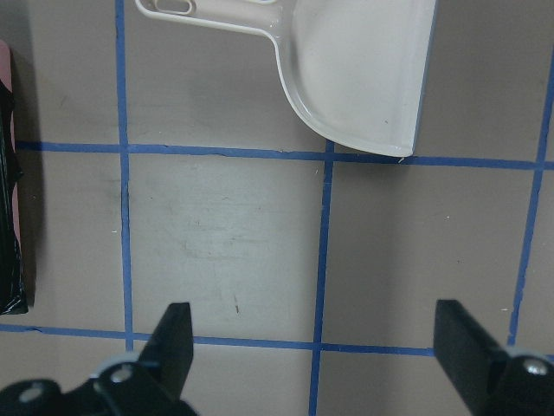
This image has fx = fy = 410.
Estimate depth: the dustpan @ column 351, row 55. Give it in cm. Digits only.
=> 44.4
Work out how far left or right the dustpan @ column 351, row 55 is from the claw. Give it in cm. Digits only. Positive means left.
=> -5.5
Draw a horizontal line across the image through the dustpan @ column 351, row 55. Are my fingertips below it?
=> yes
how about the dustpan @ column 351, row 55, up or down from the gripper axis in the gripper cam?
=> up
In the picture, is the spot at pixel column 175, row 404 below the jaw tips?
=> yes
